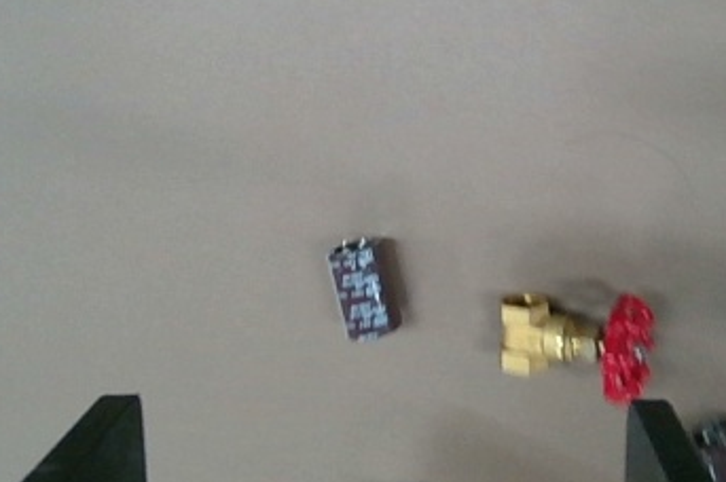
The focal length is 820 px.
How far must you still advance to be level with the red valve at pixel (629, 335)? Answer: Roughly 0.205 m.
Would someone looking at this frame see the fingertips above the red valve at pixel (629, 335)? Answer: No.
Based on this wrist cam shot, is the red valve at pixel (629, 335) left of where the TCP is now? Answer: No
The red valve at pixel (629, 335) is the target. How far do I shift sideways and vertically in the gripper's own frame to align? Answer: 0.098 m right; 0.048 m down.
